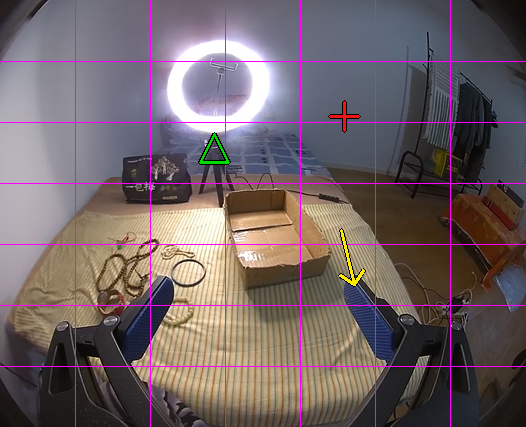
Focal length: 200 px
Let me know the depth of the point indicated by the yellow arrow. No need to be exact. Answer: approx. 10 cm
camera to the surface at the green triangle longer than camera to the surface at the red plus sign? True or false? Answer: false
